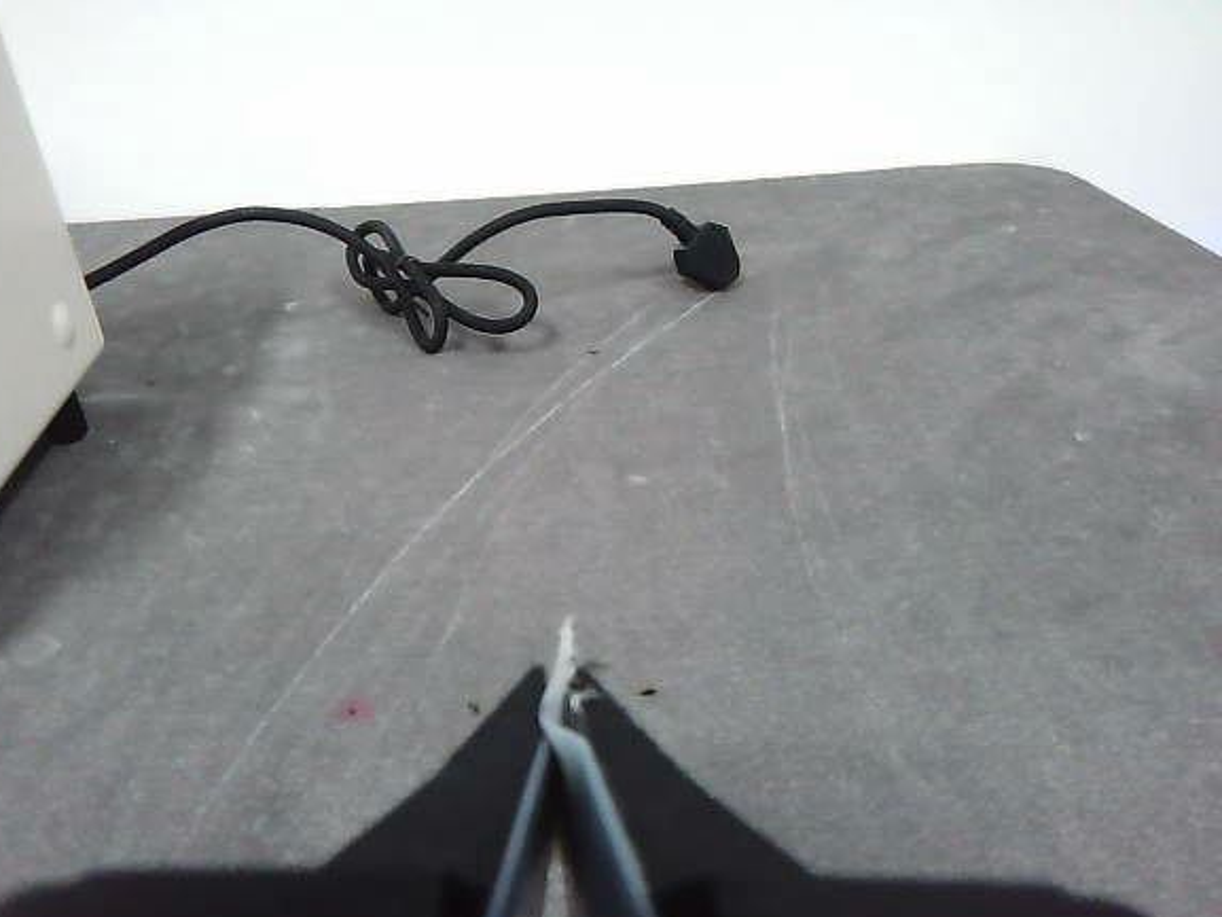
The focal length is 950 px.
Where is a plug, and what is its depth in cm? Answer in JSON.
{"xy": [706, 259], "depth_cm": 53.4}
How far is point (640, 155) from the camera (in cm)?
71.0
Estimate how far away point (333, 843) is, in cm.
24.7
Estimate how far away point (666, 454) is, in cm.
39.8
